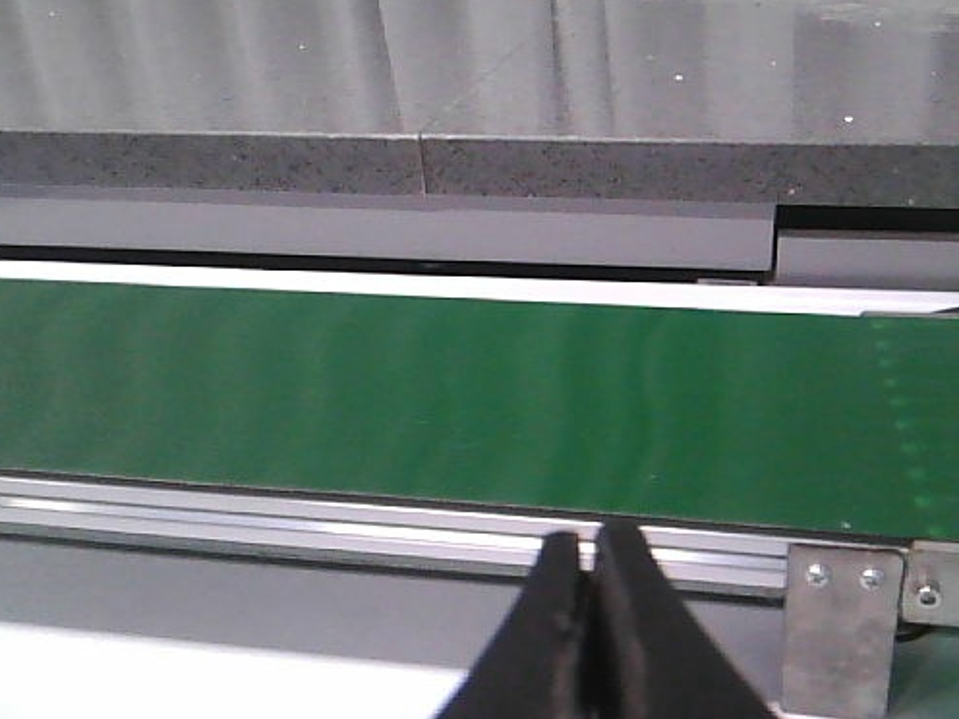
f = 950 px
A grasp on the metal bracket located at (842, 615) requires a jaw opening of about 3 centimetres.
